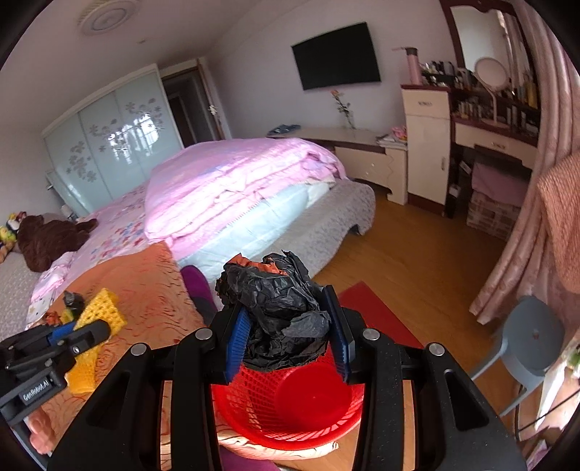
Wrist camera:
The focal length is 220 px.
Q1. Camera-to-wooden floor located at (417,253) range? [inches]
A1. 39.0

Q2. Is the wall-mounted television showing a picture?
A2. No, its screen is dark.

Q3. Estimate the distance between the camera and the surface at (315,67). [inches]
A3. 62.1

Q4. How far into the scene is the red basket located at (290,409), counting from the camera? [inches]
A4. 11.9

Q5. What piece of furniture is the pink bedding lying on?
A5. The bed

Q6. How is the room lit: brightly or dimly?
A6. Brightly lit

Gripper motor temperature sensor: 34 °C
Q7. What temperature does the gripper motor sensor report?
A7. The gripper motor sensor reports 34 °C.

